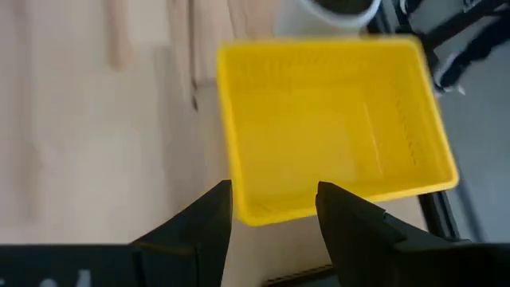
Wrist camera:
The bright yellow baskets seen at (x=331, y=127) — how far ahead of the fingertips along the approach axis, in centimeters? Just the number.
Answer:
13.4
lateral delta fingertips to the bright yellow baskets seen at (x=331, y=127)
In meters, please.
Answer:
0.060 right
